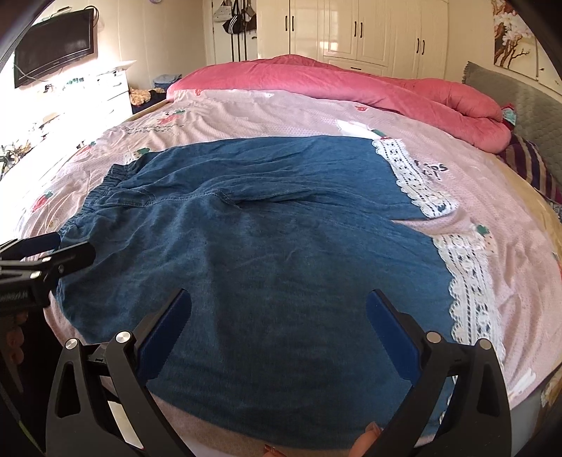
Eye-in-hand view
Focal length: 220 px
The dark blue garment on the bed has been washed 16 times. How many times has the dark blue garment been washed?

16 times

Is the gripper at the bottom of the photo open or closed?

The gripper is open, with its two black jaws held apart.

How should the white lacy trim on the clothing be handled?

Grip it gently and avoid pulling hard, so the open lacy fabric doesn't snag or tear.

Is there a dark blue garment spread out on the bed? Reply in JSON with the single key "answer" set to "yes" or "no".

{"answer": "yes"}

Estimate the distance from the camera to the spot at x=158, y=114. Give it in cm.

Around 57.6cm.

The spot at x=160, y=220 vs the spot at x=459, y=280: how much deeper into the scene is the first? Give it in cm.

Around 5.2cm.

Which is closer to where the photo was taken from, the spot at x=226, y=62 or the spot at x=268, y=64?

The spot at x=268, y=64.

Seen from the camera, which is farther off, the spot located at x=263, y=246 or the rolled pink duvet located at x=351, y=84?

The rolled pink duvet.

